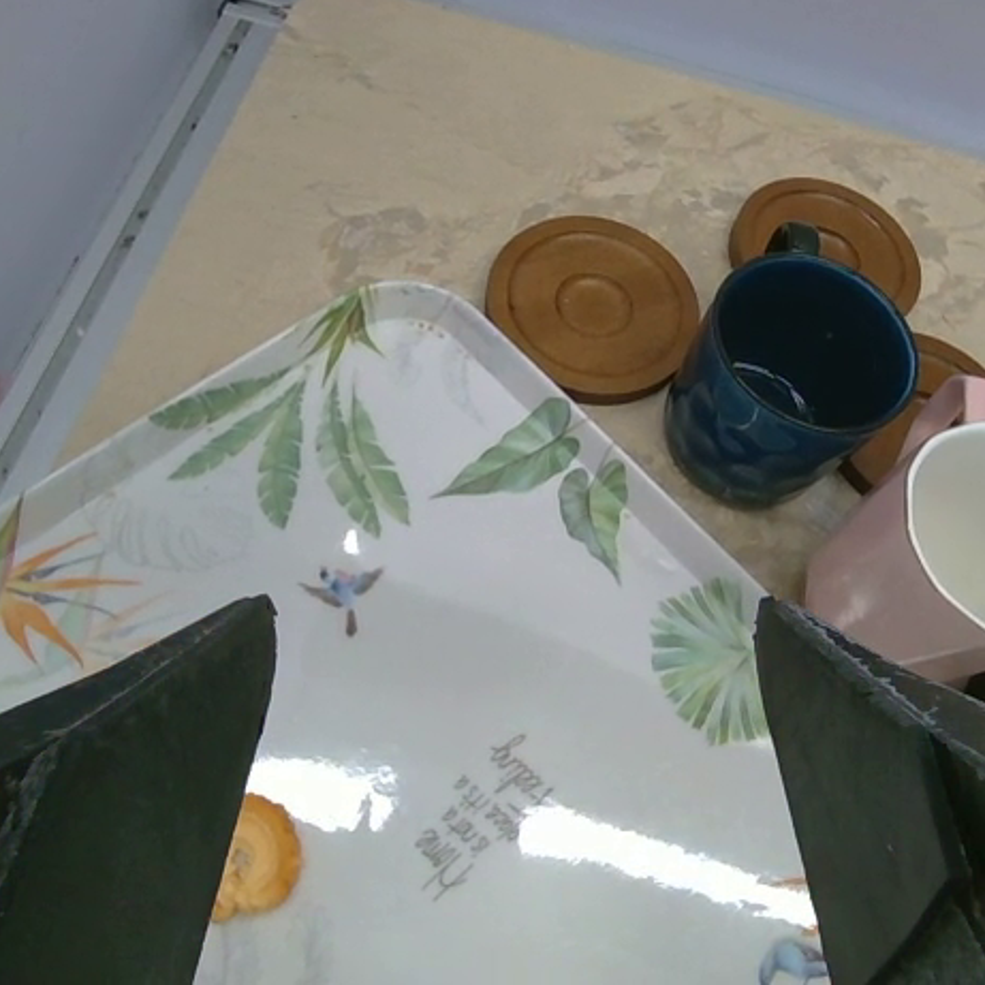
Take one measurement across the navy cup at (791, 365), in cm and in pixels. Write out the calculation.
Real span ≈ 11.6 cm
Edge pixels: (684, 473), (873, 284)
Span in pixels = √((873 - 684)² + (473 - 284)²) = 267 px
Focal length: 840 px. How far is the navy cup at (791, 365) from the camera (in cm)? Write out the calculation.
Distance = focal length · real span / span in pixels = 840 · 11.6 / 267 = 36.5 cm
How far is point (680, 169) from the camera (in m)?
0.486
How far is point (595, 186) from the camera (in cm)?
46.8
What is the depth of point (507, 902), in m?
0.303
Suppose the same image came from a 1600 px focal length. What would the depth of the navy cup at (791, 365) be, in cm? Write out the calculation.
Distance = focal length · real span / span in pixels = 1600 · 11.6 / 267 = 69.5 cm
